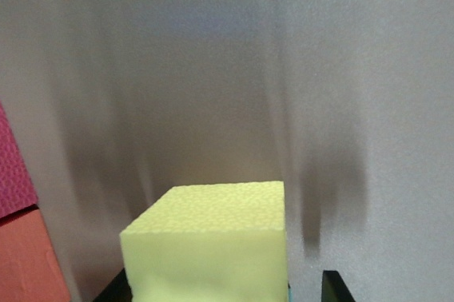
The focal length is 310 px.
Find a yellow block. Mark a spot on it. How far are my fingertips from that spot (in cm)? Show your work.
Where the fingertips would meet: at (231, 285), depth: about 16.4 cm
Yellow block: at (209, 277), depth: about 11.1 cm
Ahead = object depth - fingertip depth = 11.1 - 16.4 = -5.3 cm
Right of the fingertips: about -0.5 cm
Down from the fingertips: about -2.3 cm
Straight-line distance = sqrt(ahead^2 + right^2 + down^2) = sqrt((-5.3)^2 + (-0.5)^2 + (-2.3)^2) = 5.8 cm
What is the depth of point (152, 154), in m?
0.163
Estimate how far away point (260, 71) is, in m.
0.147
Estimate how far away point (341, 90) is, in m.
0.146
